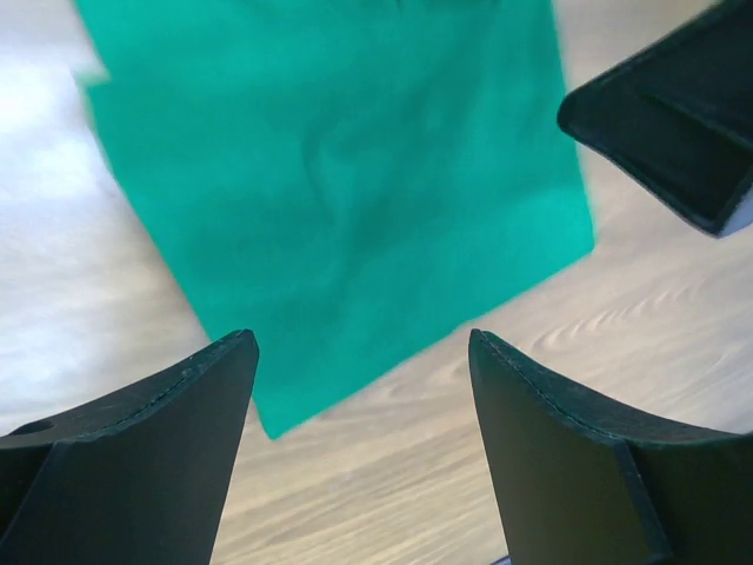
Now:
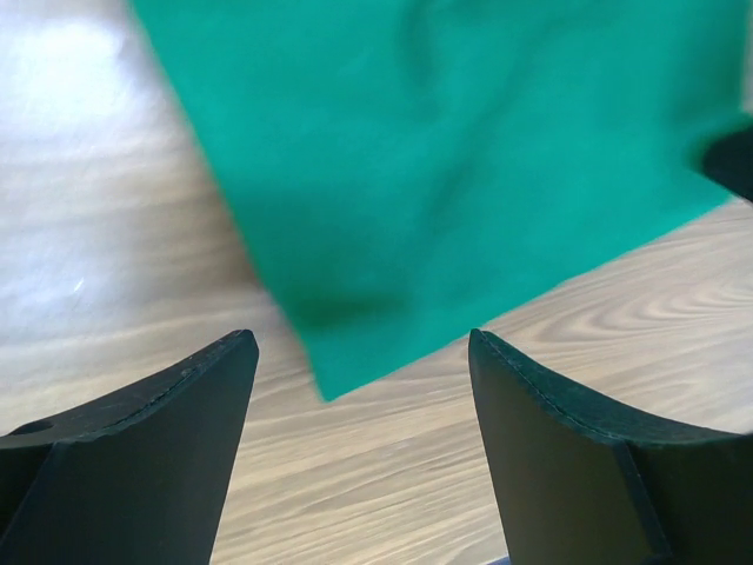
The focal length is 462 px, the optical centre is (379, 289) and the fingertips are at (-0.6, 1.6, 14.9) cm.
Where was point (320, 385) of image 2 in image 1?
[266, 429]
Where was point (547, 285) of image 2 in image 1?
[446, 330]
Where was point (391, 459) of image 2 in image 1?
[339, 490]
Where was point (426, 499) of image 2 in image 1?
[376, 526]
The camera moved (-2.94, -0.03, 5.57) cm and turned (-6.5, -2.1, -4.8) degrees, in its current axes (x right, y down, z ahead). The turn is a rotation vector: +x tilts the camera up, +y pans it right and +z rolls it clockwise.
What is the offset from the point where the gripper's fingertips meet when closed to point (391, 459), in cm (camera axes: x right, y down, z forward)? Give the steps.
Same point in image 1: (339, 490)
Lens distortion: small
With the camera's turn undone = (339, 490) rotated by (6.5, 2.1, 4.8) degrees = (343, 427)
Parallax in x = 343 − 391 = -48 px
Pixels from centre = 343 − 379 = -36 px
Depth = (focal length × move right − pixels from centre × move ahead) / parallax = (462 × (-2.94) − (-36) × 5.57) / (-48) = (-1358.28 − (-200.52)) / (-48) = -1157.76 / (-48) = 24.1 cm
Right of the camera = (x − centre x) × depth / focal length = (391 − 379) × 24.1 / 462 = 0.6 cm
Down from the camera = (y − centre y) × depth / focal length = (459 − 289) × 24.1 / 462 = 8.9 cm
Offset = (right, down, depth) − fingertips = (0.6, 8.9, 24.1) − (-0.6, 1.6, 14.9) = (1.2, 7.3, 9.2) cm
Would the fingertips close on that exact spot? no
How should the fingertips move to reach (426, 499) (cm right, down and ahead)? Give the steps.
Same point in image 1: (376, 526)
Lens distortion: small
With the camera's turn undone = (376, 526) rotated by (6.5, 2.1, 4.8) degrees = (376, 463)
Parallax in x = 376 − 426 = -50 px
Pixels from centre = 376 − 379 = -3 px
Depth = (focal length × move right − pixels from centre × move ahead) / parallax = (462 × (-2.94) − (-3) × 5.57) / (-50) = (-1358.28 − (-16.71)) / (-50) = -1341.57 / (-50) = 26.8 cm
Right of the camera = (x − centre x) × depth / focal length = (426 − 379) × 26.8 / 462 = 2.7 cm
Down from the camera = (y − centre y) × depth / focal length = (499 − 289) × 26.8 / 462 = 12.2 cm
Offset = (right, down, depth) − fingertips = (2.7, 12.2, 26.8) − (-0.6, 1.6, 14.9) = (3.3, 10.6, 11.9) cm
Would the fingertips close on that exact spot? no
